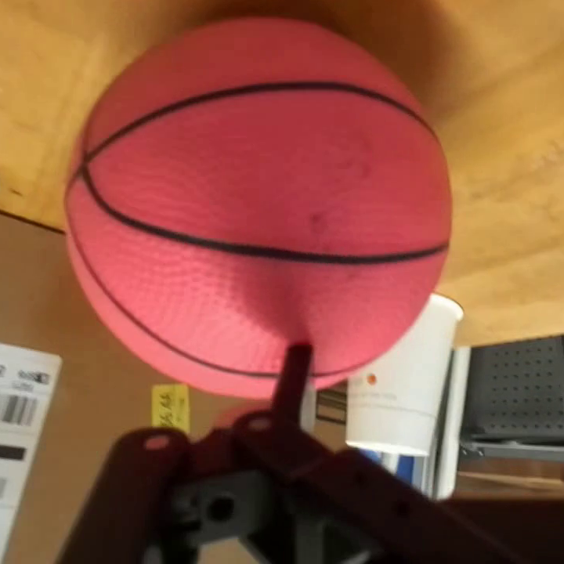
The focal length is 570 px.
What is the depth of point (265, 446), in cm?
10.7
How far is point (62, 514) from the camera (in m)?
0.35
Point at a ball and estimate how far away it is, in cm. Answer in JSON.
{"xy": [260, 185], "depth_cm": 13.6}
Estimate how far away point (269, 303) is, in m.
0.14
